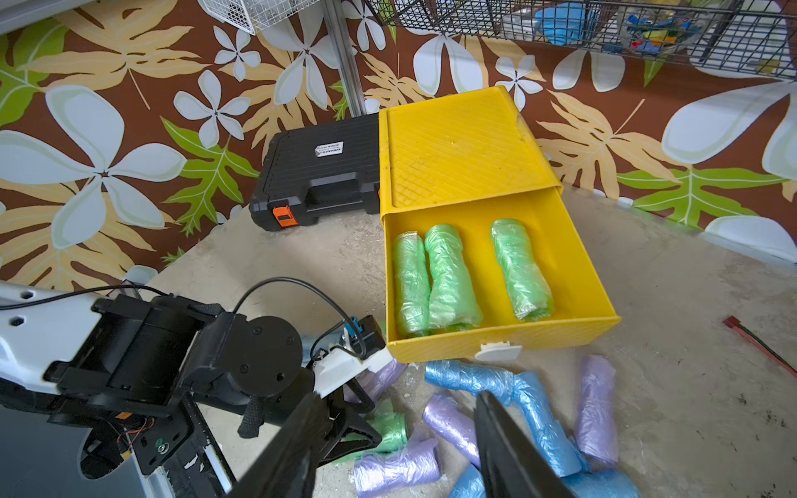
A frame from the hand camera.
Given the gripper's current pointing direction, how far ahead of the fingertips is the open yellow drawer at (494, 336)? A rough figure will do. -> ~116 mm.
right shift needed to reach the open yellow drawer at (494, 336)? -> Yes.
